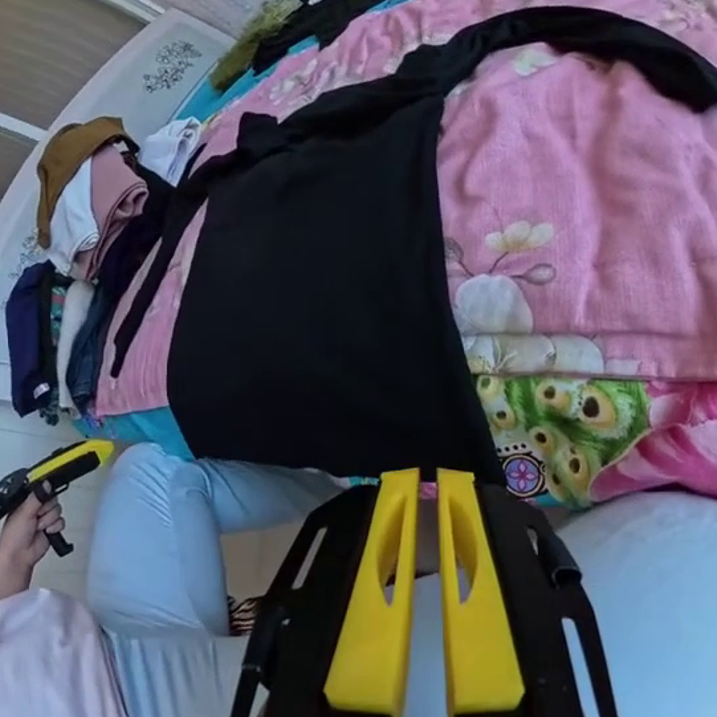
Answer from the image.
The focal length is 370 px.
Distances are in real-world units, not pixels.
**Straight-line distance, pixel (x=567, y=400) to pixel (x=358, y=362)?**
Close to 22.8 centimeters.

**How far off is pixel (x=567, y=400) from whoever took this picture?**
Around 28.6 centimeters.

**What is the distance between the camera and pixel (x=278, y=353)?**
51.9 centimeters.

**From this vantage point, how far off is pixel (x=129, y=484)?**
Depth: 72.8 centimeters.

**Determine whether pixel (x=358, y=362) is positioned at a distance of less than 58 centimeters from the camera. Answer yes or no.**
yes

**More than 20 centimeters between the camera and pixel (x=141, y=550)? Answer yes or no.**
yes

